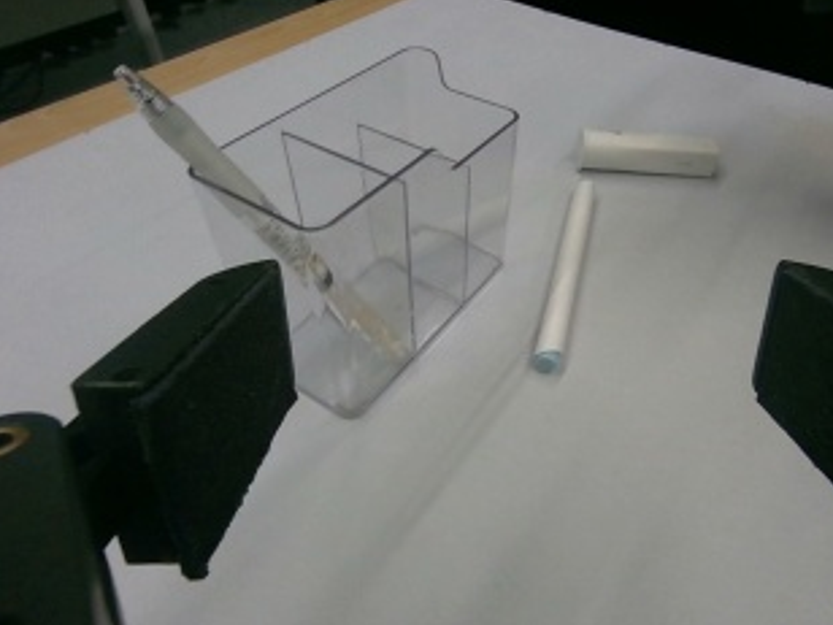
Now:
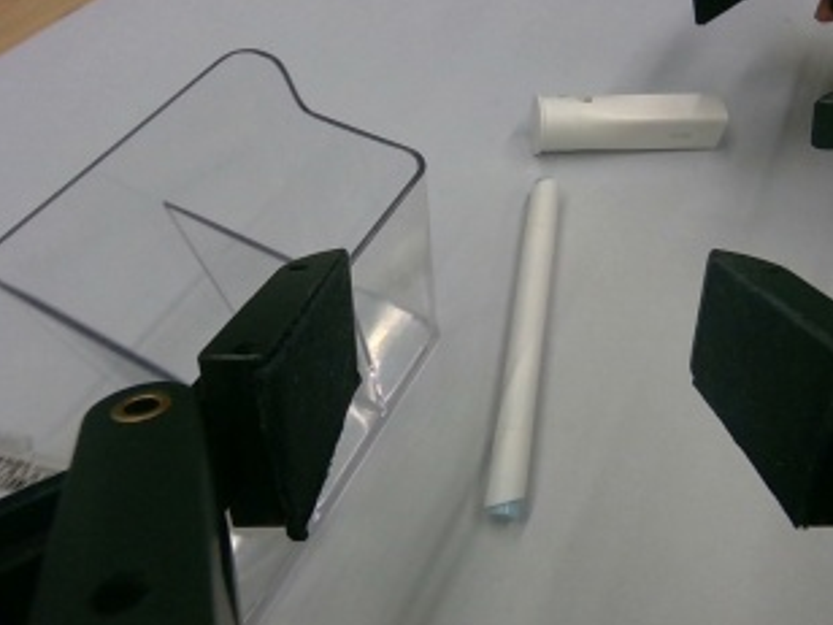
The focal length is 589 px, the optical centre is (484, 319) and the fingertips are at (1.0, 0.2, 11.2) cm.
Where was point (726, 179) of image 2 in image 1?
[718, 198]
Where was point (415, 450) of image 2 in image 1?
[485, 328]
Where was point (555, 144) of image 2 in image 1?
[593, 163]
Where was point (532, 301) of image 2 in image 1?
[573, 246]
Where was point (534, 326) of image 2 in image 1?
[573, 260]
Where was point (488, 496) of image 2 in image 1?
[537, 348]
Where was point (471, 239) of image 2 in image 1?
[530, 215]
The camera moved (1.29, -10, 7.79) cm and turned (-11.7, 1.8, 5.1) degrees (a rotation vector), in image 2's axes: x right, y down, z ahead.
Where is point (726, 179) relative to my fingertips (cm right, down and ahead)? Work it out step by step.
Match in image 1: (718, 198)
Lens distortion: small
Corrected for the turn = (718, 198) rotated by (11.7, -1.8, -5.1) degrees = (694, 46)
Disparity in y = 46 - 179 = -133 px
Pixels from centre = 46 - 319 = -273 px
Depth = (focal length * move down - pixels from centre * move ahead) / disparity = (589 * (-10) - (-273) * 7.79) / (-133) = (-5890 - (-2126.67)) / (-133) = -3763.33 / (-133) = 28.3 cm
Right of the camera = (x - centre x) * depth / focal length = (726 - 484) * 28.3 / 589 = 11.6 cm
Down from the camera = (y - centre y) * depth / focal length = (179 - 319) * 28.3 / 589 = -6.7 cm
Offset = (right, down, depth) - fingertips = (11.6, -6.7, 28.3) - (1.0, 0.2, 11.2) = (10.6, -6.9, 17.1) cm
Between the fingers? no
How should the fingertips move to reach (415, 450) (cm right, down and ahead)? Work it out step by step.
Match in image 1: (485, 328)
Lens distortion: small
Corrected for the turn = (485, 328) rotated by (11.7, -1.8, -5.1) degrees = (462, 207)
Disparity in y = 207 - 450 = -243 px
Pixels from centre = 207 - 319 = -112 px
Depth = (focal length * move down - pixels from centre * move ahead) / disparity = (589 * (-10) - (-112) * 7.79) / (-243) = (-5890 - (-872.48)) / (-243) = -5017.52 / (-243) = 20.6 cm
Right of the camera = (x - centre x) * depth / focal length = (415 - 484) * 20.6 / 589 = -2.4 cm
Down from the camera = (y - centre y) * depth / focal length = (450 - 319) * 20.6 / 589 = 4.6 cm
Offset = (right, down, depth) - fingertips = (-2.4, 4.6, 20.6) - (1.0, 0.2, 11.2) = (-3.4, 4.4, 9.4) cm
Between the fingers? no
